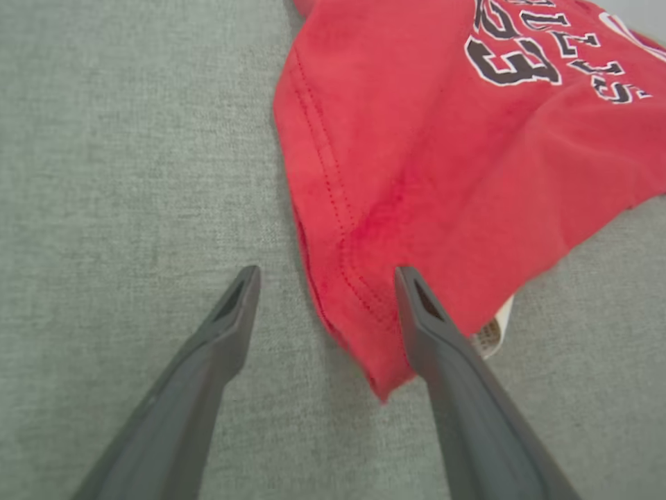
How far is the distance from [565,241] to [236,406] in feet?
0.47

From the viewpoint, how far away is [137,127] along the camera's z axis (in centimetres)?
11.1

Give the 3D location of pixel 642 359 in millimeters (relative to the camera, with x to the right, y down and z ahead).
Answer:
(133, 47, 145)

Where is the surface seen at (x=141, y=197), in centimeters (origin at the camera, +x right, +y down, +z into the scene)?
(-5.9, -1.6, 10.2)

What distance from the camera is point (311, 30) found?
0.13 metres

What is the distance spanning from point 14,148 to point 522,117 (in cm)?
20.8

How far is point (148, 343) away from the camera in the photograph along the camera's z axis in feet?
0.29

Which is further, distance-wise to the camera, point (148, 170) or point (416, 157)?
point (416, 157)

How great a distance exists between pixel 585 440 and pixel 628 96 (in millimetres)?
213

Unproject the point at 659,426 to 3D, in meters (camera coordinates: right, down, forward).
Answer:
(0.135, 0.073, 0.138)

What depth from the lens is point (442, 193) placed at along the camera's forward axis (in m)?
0.14

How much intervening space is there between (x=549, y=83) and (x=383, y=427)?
20.8 centimetres

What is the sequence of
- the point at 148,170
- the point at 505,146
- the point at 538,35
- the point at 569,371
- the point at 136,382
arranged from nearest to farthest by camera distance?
the point at 136,382
the point at 148,170
the point at 569,371
the point at 505,146
the point at 538,35

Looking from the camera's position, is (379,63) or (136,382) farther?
(379,63)

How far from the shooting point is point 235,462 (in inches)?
3.43

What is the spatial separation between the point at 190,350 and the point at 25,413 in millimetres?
47

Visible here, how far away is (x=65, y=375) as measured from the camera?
0.08 metres

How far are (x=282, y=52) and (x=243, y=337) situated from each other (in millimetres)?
128

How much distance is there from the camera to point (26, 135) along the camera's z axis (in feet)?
0.33

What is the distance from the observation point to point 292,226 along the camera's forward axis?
11.3 cm

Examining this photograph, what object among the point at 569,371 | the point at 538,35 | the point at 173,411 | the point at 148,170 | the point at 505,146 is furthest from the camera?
the point at 538,35

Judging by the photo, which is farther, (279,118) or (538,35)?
(538,35)

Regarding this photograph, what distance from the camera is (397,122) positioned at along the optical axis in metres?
0.13
